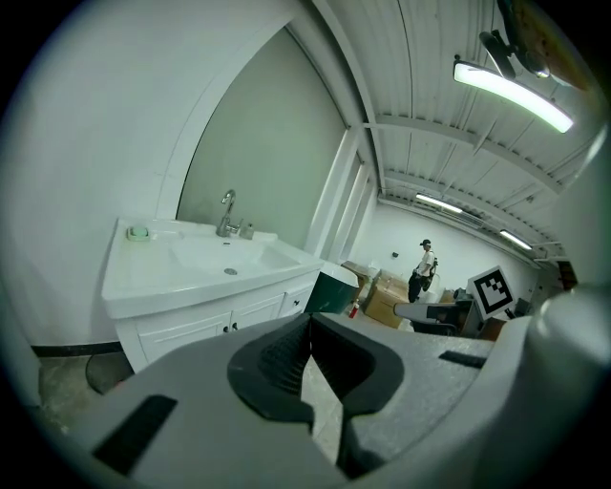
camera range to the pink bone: not found
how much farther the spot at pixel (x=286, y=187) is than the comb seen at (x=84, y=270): no comb in view
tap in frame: 1
